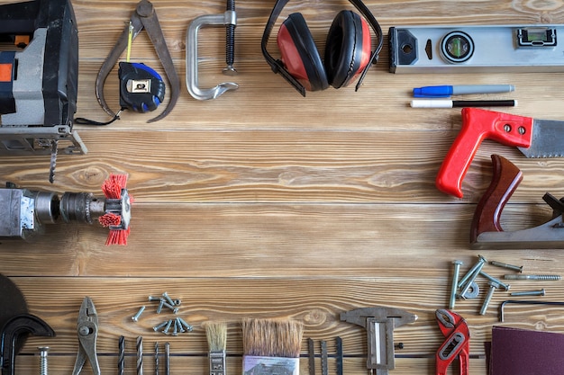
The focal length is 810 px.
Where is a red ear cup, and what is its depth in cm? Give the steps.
Position in the image: (301, 53)
Edges: (286, 19), (317, 90)
Apparent size = √((317 − 286)² + (90 − 19)²) = 77 px
Real size ≈ 9.8 cm
Distance from the camera = focal length × real size / apparent size = 810 × 9.8 / 77 = 103.1 cm
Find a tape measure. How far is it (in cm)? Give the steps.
Position in the image: (140, 87)
Edges: (123, 62), (154, 109)
Apparent size = √((154 − 123)² + (109 − 62)²) = 56 px
Real size ≈ 7.5 cm
Distance from the camera = focal length × real size / apparent size = 810 × 7.5 / 56 = 108.5 cm
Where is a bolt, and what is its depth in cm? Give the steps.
Position in the image: (533, 277)
Edges: (504, 277), (560, 278)
Apparent size = √((560 − 504)² + (278 − 277)²) = 56 px
Real size ≈ 7.4 cm
Distance from the camera = focal length × real size / apparent size = 810 × 7.4 / 56 = 107.0 cm
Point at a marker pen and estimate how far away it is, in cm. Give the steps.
Position in the image: (461, 103)
Edges: (411, 103), (516, 103)
Apparent size = 516 − 411 = 105 px
Real size ≈ 14.2 cm
Distance from the camera = focal length × real size / apparent size = 810 × 14.2 / 105 = 109.5 cm
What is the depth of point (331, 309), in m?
1.060
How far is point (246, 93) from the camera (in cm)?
110.5
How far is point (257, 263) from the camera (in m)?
1.069
